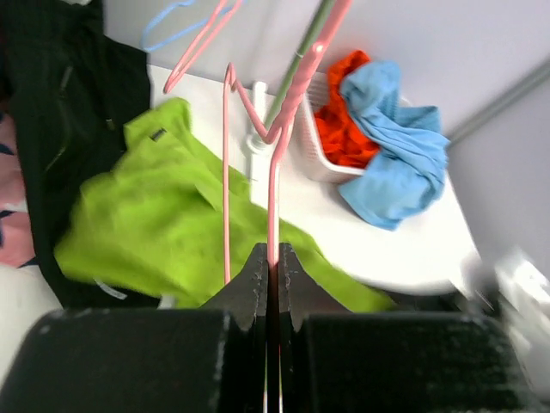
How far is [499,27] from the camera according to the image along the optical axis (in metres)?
0.709

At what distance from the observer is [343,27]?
67.2cm

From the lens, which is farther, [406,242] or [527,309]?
[406,242]

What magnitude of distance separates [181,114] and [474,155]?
0.860 m

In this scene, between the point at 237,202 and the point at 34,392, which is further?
the point at 237,202

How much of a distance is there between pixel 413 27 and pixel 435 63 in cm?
13.2

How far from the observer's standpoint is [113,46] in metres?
0.634

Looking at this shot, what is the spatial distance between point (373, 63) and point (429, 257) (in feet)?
1.508

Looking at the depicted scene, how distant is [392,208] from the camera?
2.406ft

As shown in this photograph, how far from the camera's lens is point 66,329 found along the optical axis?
33mm

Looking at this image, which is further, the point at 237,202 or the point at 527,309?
the point at 237,202

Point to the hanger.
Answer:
(296, 89)

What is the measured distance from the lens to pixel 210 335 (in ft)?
0.108

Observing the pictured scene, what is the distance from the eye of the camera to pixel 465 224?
0.914m

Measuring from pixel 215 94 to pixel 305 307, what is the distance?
2.414 ft

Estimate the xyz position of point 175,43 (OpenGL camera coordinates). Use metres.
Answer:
(-0.203, 0.348, -0.668)

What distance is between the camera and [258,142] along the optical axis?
68.0 cm

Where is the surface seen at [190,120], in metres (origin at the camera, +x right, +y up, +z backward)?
(-0.162, 0.178, -0.632)
